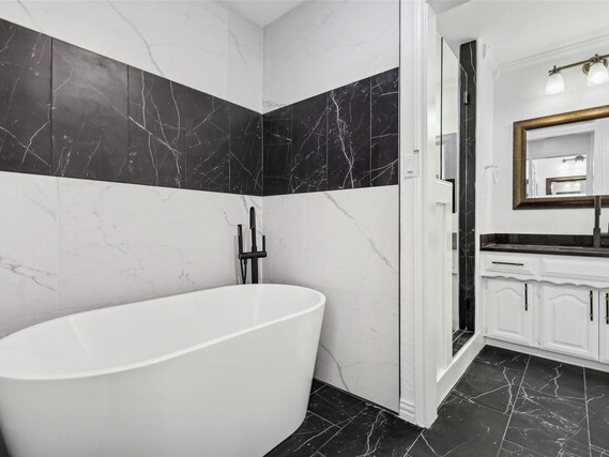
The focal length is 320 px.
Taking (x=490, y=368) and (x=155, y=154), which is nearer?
(x=155, y=154)

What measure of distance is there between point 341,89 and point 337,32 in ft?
1.18

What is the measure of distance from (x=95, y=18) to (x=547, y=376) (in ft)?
11.0

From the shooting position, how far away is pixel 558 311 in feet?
7.40

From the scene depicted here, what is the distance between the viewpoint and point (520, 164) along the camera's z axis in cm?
280

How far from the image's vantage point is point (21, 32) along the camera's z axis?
1.43 m

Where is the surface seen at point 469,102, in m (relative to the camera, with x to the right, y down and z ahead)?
(1.35, -1.03, 2.58)

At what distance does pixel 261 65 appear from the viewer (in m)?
2.43

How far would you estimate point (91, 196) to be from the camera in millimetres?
1615

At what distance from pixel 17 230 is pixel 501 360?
9.83ft

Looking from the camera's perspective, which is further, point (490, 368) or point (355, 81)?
point (490, 368)

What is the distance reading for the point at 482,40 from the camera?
2.57m

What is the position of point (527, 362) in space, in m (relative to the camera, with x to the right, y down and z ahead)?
(1.62, 0.97, 2.29)

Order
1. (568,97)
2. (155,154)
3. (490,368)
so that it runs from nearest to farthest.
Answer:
(155,154) → (490,368) → (568,97)

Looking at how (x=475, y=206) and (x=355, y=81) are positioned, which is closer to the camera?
(x=355, y=81)

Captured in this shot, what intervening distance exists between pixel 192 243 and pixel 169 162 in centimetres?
50

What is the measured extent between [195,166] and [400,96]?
4.17 ft

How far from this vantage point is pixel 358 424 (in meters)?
1.63

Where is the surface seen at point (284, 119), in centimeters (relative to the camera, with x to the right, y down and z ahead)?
(-14, -77, 227)

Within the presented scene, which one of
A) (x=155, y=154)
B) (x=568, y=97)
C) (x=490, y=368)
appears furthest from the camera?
(x=568, y=97)

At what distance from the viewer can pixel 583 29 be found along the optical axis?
2.37 metres

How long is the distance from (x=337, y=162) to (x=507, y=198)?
6.27ft

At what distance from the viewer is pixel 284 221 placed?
7.48 ft
